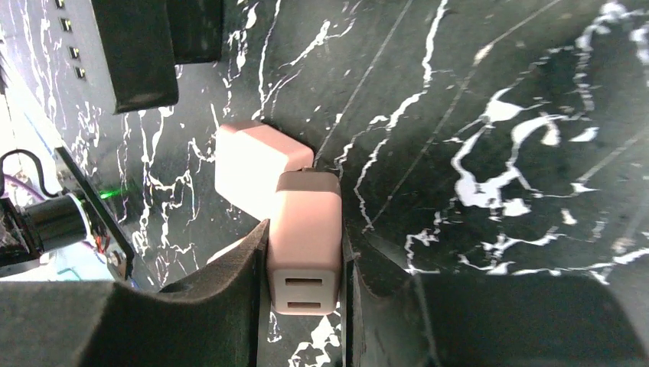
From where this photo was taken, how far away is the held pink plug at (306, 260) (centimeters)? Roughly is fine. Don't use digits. eleven centimetres
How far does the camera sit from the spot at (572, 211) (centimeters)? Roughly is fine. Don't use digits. ten centimetres
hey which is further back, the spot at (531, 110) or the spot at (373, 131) the spot at (373, 131)
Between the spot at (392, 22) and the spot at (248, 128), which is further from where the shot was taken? the spot at (248, 128)
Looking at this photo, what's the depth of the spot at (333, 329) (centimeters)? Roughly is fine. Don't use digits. twenty centimetres
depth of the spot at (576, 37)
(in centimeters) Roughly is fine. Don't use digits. nine centimetres
